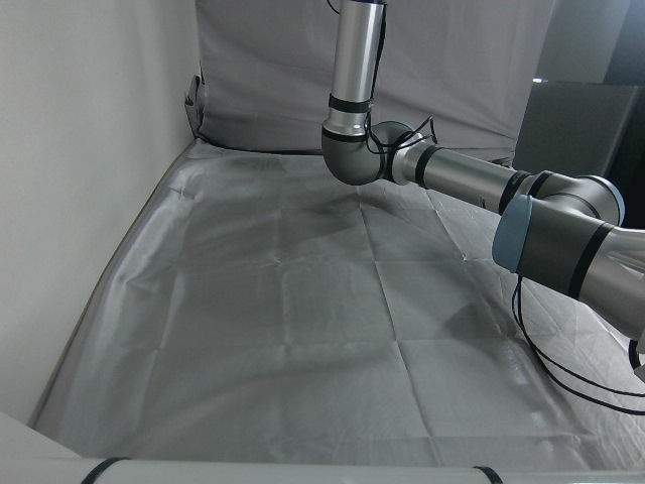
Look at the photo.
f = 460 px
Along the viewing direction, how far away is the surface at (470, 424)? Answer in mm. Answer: About 618 mm from the camera.
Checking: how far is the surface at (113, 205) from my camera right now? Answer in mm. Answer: It's about 762 mm away.
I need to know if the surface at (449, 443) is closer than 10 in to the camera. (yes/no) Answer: No
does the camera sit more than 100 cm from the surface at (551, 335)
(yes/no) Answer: No
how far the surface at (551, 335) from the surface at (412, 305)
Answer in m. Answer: They're about 0.231 m apart.
